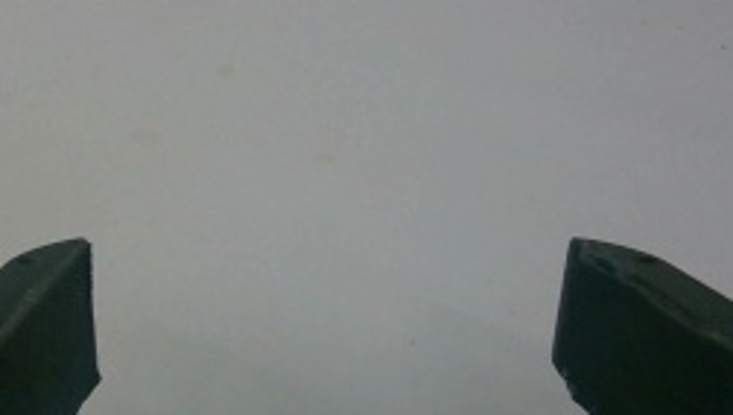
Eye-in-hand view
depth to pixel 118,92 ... 22 centimeters
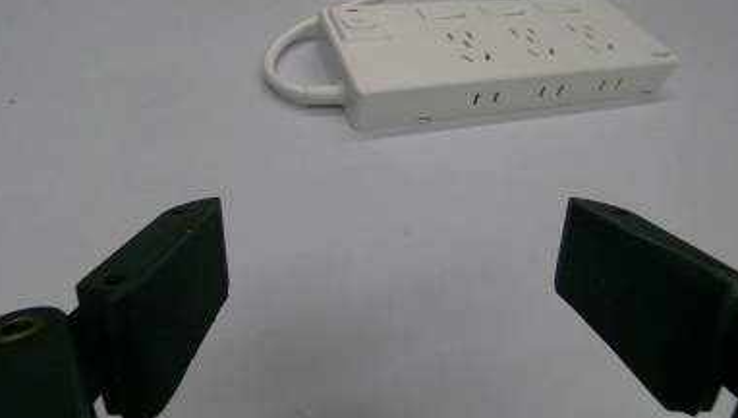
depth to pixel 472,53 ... 24 centimeters
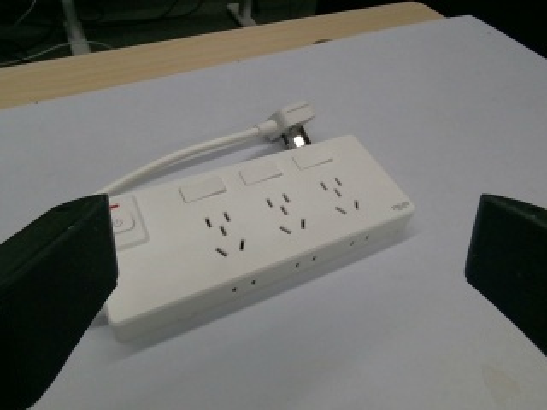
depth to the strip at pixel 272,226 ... 24 centimeters
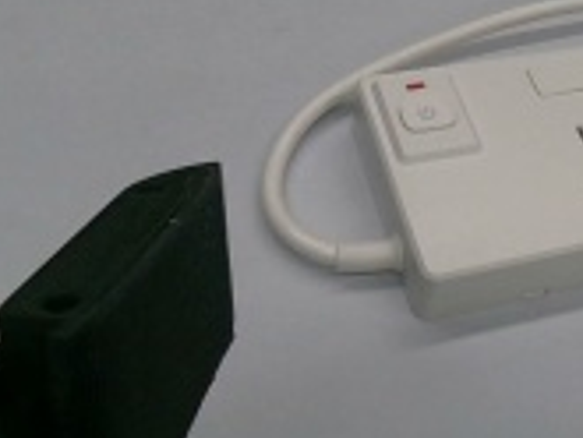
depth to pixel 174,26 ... 33 centimeters
